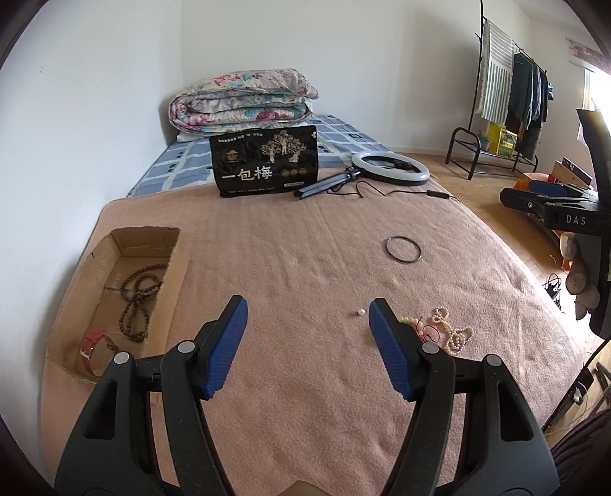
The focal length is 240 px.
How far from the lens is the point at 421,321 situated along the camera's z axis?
0.283m

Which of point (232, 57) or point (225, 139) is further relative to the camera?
point (232, 57)

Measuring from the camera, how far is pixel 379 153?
770 mm

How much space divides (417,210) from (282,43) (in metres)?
1.423

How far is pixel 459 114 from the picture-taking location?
1.670 metres

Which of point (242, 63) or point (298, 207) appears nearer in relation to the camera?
point (298, 207)

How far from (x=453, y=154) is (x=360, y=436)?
2.428 meters

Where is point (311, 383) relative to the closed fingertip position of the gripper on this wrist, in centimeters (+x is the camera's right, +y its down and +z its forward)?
(0.6, 12.0, 9.3)

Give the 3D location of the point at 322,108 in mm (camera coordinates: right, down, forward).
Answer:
(119, -951, 1488)

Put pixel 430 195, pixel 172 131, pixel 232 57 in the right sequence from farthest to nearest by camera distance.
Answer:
pixel 232 57, pixel 172 131, pixel 430 195

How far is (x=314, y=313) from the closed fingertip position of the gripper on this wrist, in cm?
17.5

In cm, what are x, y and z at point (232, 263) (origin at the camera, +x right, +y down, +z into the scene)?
(-11.8, 3.4, 36.3)

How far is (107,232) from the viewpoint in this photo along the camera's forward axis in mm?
407

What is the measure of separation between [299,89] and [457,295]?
1.069 metres

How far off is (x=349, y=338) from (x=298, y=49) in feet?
5.431

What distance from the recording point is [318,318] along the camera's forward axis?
29.1cm

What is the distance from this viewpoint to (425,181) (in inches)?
23.98

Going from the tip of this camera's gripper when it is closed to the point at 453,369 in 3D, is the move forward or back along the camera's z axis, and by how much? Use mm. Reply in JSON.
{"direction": "back", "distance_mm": 71}

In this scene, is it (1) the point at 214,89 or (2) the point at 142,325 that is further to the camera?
(1) the point at 214,89

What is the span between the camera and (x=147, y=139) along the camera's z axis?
741 mm

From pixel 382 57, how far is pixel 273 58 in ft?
2.670

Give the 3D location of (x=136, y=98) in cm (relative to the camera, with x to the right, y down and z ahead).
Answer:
(-64.3, -54.3, 59.5)

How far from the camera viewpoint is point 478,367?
0.060 meters

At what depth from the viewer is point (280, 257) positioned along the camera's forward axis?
1.230ft

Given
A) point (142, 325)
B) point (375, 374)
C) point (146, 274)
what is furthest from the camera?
point (146, 274)

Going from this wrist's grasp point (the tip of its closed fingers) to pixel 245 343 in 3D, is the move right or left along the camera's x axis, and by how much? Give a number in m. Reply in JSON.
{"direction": "left", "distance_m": 0.073}

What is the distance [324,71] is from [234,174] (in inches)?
52.82
